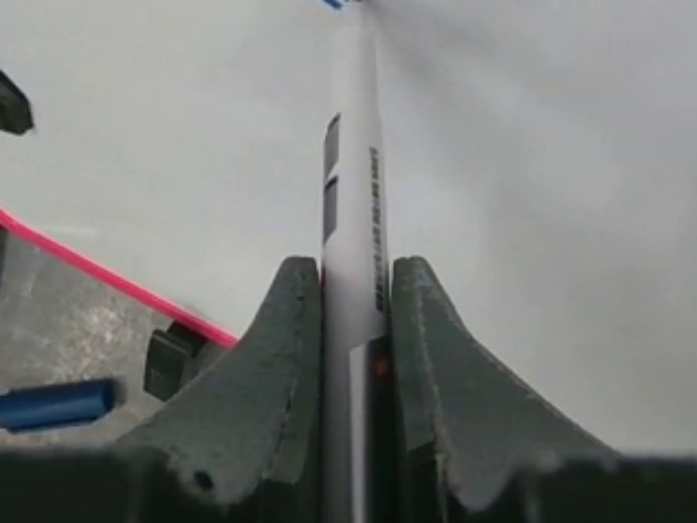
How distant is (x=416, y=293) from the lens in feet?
0.375

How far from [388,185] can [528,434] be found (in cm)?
15.1

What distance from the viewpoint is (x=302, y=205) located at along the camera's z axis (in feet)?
0.799

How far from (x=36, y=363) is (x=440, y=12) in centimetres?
22.3

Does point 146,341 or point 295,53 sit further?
point 146,341

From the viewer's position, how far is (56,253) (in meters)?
0.319

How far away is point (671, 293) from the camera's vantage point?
210mm

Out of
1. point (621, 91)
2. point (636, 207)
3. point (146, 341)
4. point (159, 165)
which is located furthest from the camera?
point (146, 341)

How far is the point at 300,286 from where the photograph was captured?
4.62 inches

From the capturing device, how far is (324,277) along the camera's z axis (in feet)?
0.404

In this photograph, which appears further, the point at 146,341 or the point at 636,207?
the point at 146,341

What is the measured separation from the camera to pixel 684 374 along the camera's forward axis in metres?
0.228

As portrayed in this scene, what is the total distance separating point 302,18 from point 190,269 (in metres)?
0.113

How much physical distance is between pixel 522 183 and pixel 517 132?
14 millimetres

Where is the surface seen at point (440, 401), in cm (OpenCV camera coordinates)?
(0.8, 1.2, 8.5)

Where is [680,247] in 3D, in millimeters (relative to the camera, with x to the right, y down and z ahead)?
(70, -3, 199)

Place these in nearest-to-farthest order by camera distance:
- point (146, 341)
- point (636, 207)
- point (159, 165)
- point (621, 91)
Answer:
1. point (621, 91)
2. point (636, 207)
3. point (159, 165)
4. point (146, 341)

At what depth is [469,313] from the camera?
0.246 meters

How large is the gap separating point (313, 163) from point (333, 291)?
4.56 inches

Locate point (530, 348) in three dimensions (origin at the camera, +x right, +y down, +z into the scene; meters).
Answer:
(0.047, 0.022, 0.247)

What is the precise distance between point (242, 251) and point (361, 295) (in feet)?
0.518

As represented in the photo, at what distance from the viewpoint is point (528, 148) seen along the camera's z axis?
196 millimetres
